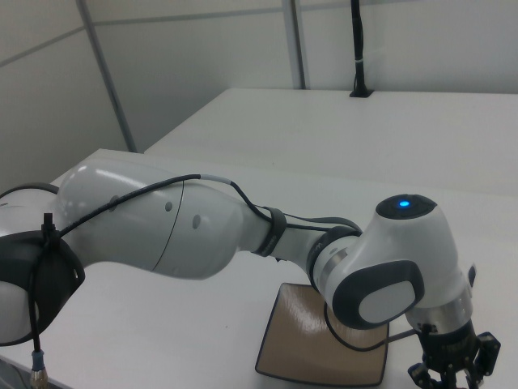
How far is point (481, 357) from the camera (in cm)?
72.3
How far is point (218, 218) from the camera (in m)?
0.506
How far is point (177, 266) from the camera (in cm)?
50.0
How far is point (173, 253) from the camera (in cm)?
49.0
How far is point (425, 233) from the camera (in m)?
0.570
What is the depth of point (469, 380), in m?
0.730
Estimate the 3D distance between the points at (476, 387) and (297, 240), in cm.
34.9
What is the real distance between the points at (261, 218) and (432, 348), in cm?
29.2
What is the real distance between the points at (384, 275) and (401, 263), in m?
0.026
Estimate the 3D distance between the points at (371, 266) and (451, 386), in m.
0.274
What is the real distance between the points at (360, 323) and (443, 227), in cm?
15.0
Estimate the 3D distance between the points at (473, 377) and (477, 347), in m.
0.053
